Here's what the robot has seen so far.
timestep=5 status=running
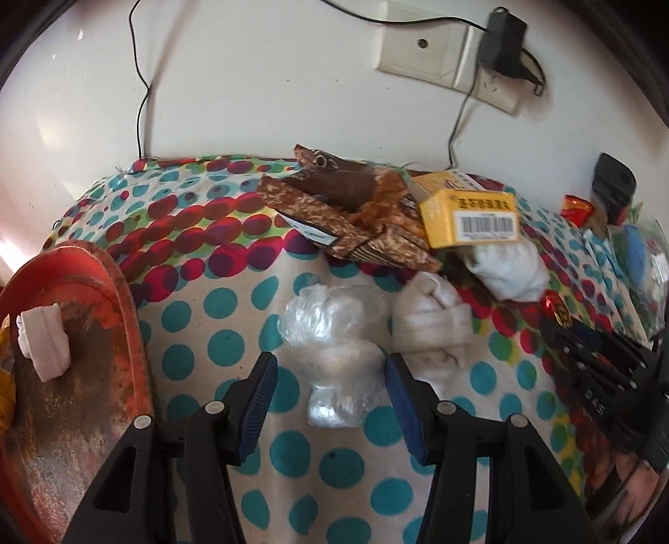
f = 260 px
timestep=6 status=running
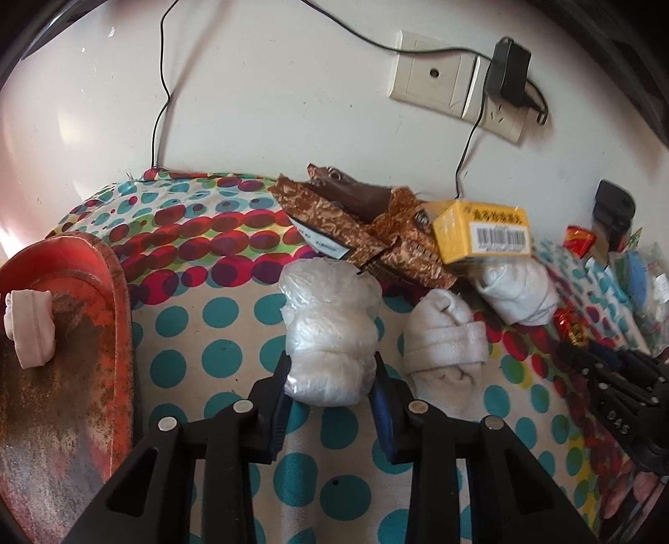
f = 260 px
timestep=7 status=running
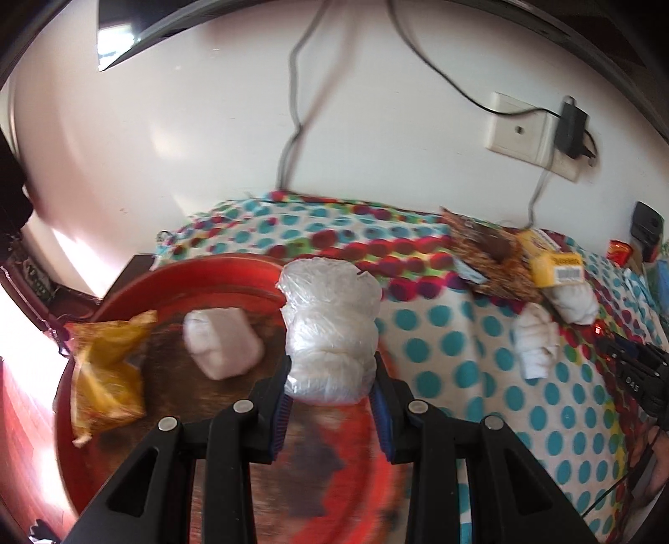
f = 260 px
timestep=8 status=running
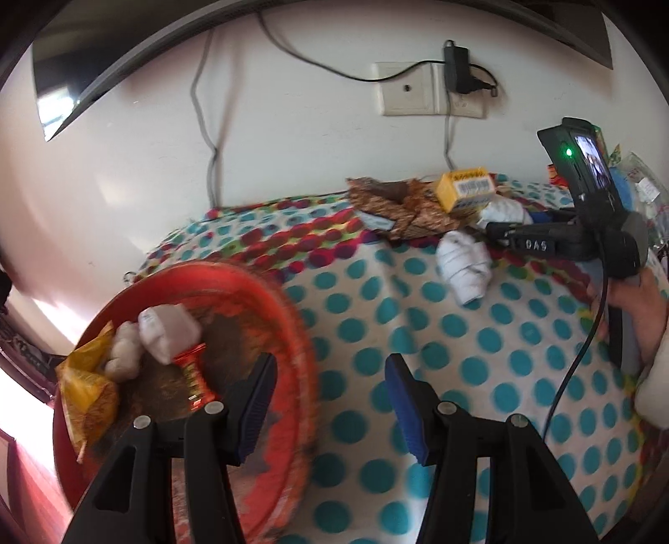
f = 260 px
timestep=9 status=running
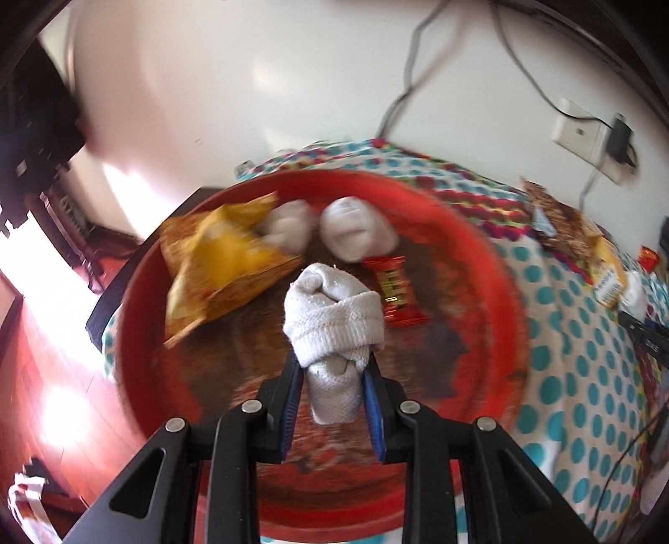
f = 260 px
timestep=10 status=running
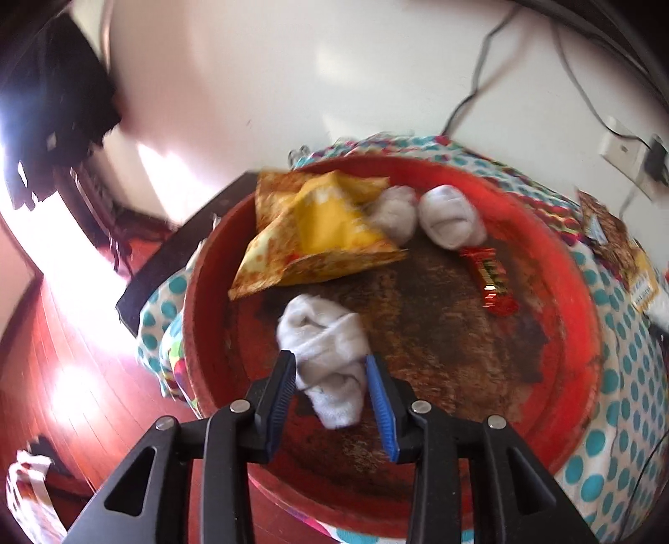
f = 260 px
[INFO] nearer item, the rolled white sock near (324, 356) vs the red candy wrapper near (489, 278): the rolled white sock
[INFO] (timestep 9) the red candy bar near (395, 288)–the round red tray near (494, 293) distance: 3.6in
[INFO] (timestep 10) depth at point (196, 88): 18.3in
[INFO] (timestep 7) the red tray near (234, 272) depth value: 9.9in
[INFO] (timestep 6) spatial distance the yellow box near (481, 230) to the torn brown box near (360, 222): 2.6in
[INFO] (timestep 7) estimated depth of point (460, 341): 8.0in
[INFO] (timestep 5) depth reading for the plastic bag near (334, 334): 4.6in
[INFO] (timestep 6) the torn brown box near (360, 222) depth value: 5.2in
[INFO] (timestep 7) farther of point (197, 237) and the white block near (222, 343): point (197, 237)
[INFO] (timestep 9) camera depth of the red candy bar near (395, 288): 7.5in
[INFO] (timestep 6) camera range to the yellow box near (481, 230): 4.5in
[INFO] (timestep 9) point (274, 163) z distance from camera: 17.2in
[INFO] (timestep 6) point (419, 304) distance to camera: 5.5in
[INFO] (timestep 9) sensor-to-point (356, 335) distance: 4.1in
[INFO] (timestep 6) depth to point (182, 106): 8.3in
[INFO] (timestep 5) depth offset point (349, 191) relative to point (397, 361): 1.1in
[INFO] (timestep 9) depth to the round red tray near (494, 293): 7.4in
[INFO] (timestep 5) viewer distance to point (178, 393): 5.0in
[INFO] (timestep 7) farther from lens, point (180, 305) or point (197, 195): point (197, 195)
